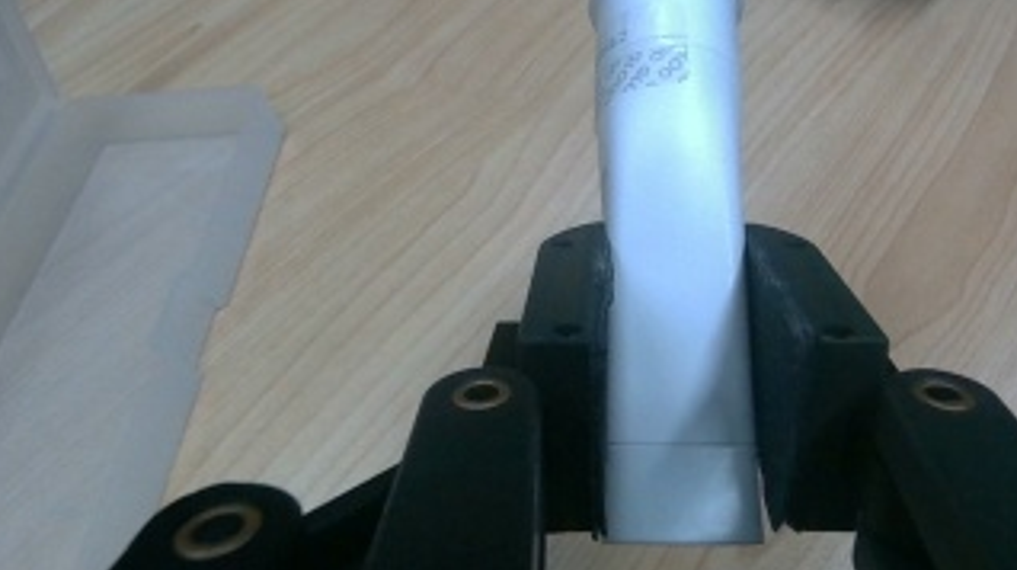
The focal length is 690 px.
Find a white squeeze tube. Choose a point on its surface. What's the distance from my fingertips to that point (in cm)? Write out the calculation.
Where the fingertips would meet: at (670, 302), depth ≈ 11.2 cm
White squeeze tube: at (679, 478), depth ≈ 8.6 cm
Ahead = object depth − fingertip depth = 8.6 − 11.2 = -2.6 cm
Right of the fingertips ≈ -0.1 cm
Down from the fingertips ≈ 2.0 cm
Distance = √(ahead² + right² + down²) = √((-2.6)² + (-0.1)² + 2.0²) = 3.3 cm
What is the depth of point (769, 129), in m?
0.222
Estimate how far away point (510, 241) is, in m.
0.207
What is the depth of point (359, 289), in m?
0.202
